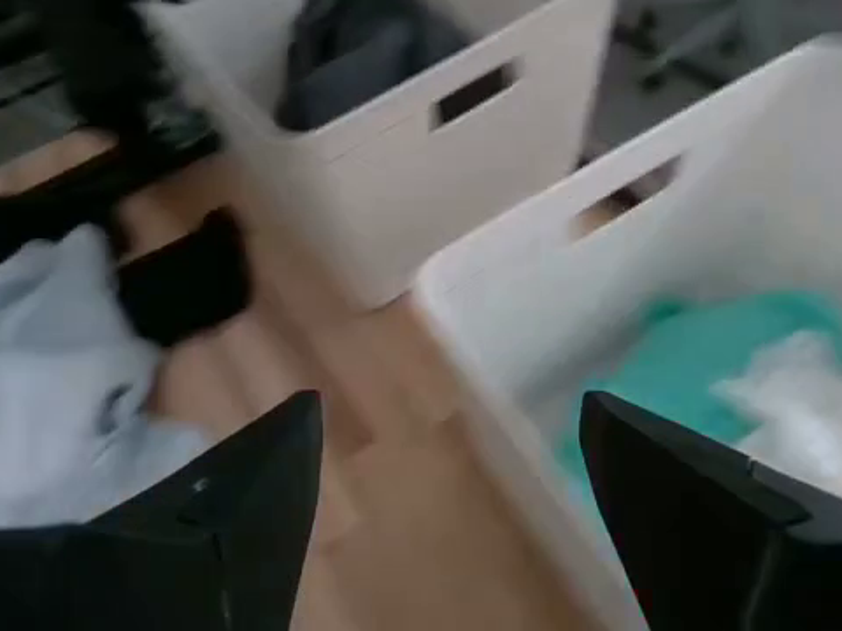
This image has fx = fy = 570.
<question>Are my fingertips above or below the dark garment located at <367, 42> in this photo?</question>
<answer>below</answer>
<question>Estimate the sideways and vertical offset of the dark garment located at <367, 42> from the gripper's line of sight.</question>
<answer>left 0.045 m; up 0.103 m</answer>
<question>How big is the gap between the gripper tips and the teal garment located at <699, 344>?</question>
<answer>0.301 m</answer>
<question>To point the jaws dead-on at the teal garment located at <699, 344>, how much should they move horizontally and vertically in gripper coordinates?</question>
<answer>right 0.171 m; down 0.085 m</answer>
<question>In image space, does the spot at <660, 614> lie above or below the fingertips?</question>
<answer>below</answer>
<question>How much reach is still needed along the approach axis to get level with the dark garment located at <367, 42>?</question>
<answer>0.421 m</answer>
